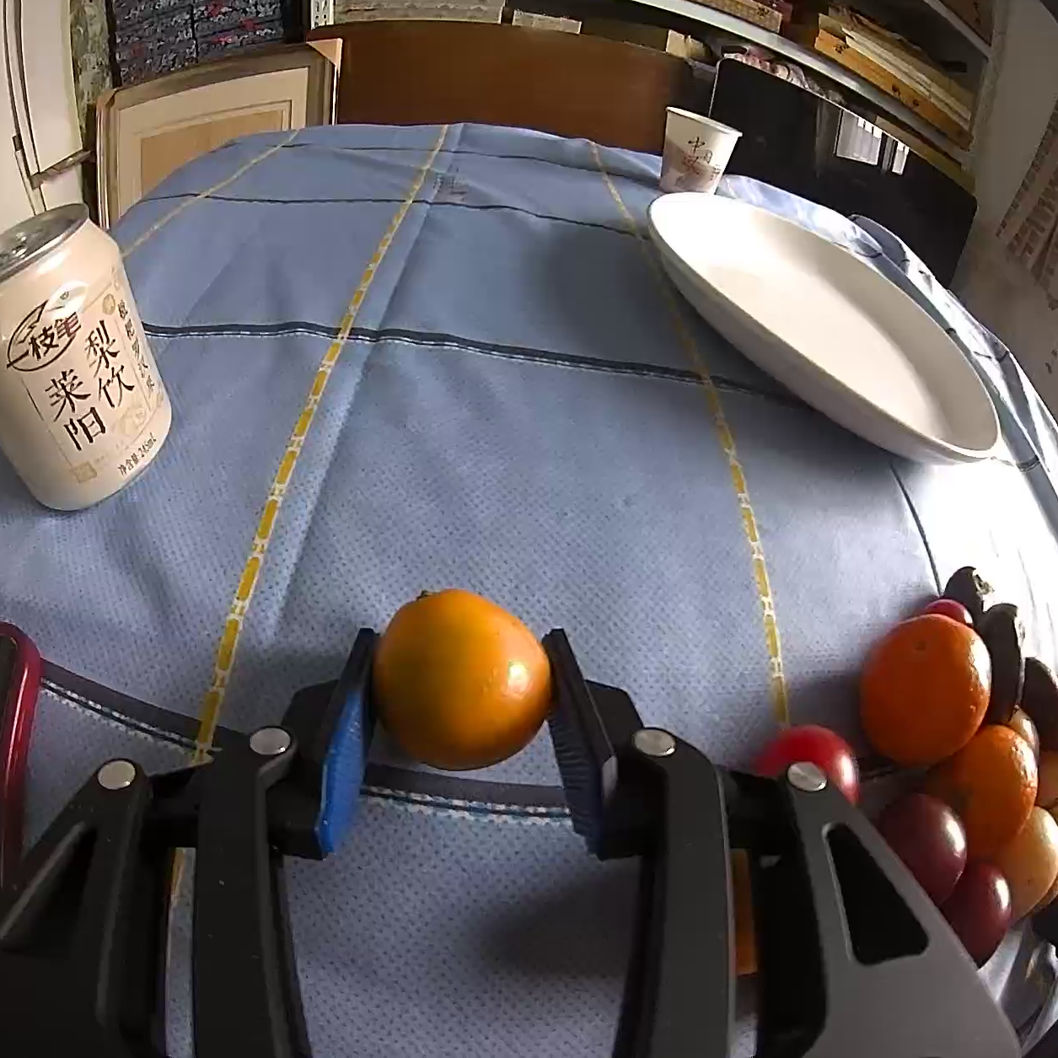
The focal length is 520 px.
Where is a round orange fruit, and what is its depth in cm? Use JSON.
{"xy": [460, 671], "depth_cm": 9.5}
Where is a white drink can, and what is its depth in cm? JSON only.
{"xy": [48, 351], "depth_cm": 10.2}
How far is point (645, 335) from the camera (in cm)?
22.3
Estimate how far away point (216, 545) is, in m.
0.144
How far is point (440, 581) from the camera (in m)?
0.144
